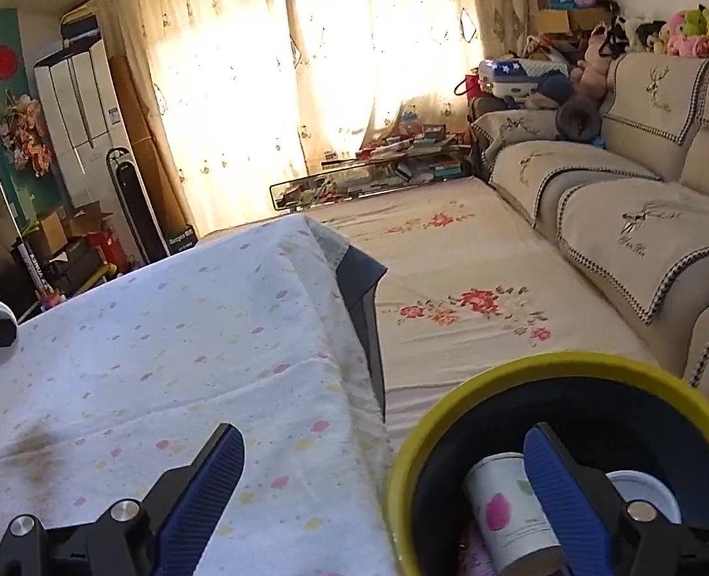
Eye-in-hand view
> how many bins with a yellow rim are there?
there's one bin with a yellow rim.
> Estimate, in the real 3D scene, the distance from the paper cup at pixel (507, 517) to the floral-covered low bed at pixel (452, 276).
Approximately 115.8 centimetres
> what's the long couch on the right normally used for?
sitting and lounging
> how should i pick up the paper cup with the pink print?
grip it gently so it doesn't crush
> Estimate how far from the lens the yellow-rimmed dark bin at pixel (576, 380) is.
Approximately 25.7 centimetres
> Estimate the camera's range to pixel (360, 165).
Approximately 243.8 centimetres
